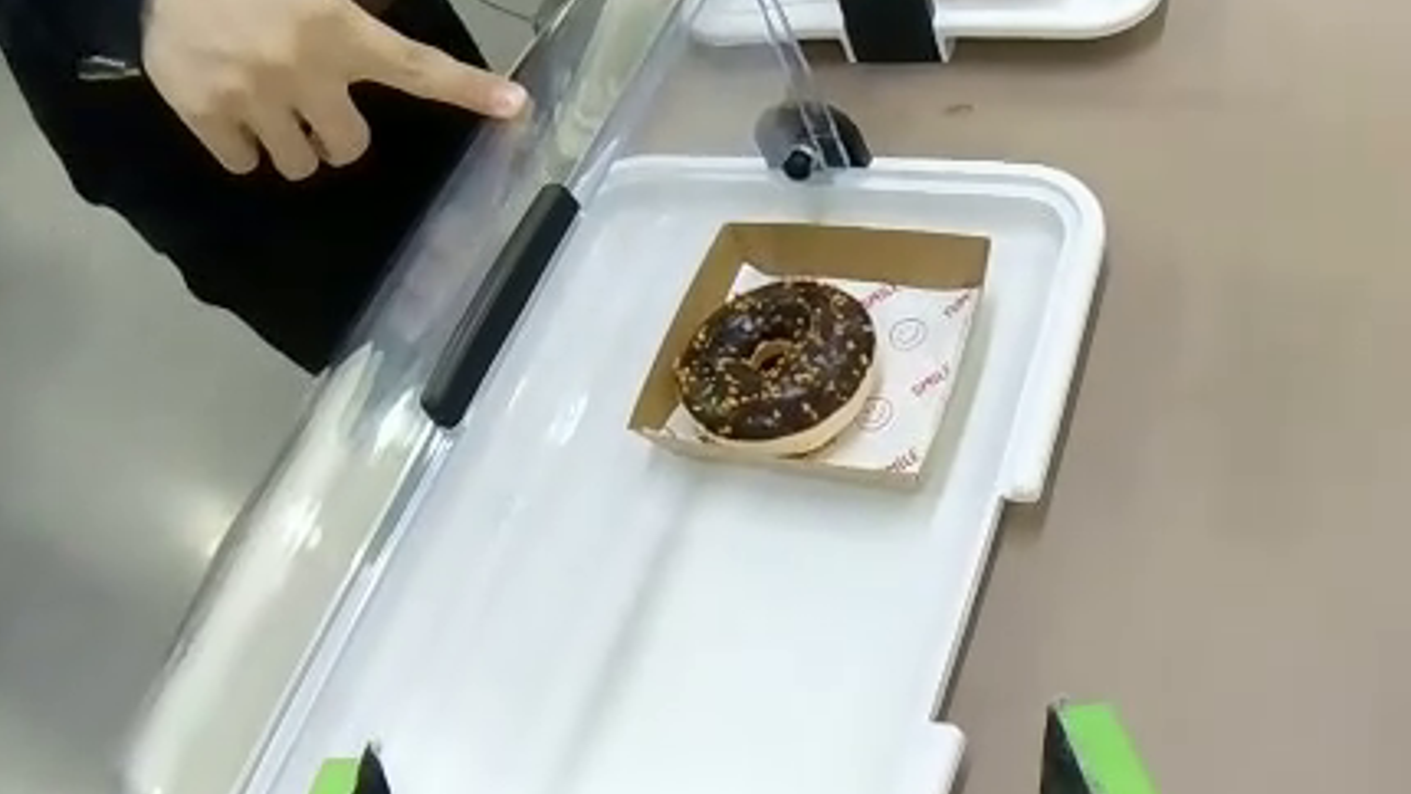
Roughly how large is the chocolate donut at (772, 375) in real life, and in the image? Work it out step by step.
True span ≈ 9.5 cm
Edges: (674, 367), (874, 367)
Apparent span = 874 - 674 = 200 px
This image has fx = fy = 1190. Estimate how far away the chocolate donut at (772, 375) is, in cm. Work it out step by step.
Distance = focal length × true span / apparent span = 1190 × 9.5 / 200 = 56.5 cm
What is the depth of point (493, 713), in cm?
51.4
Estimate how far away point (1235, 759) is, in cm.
39.5
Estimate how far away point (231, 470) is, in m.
2.125
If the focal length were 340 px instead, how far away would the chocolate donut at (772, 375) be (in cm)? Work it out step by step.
Distance = focal length × true span / apparent span = 340 × 9.5 / 200 = 16.1 cm
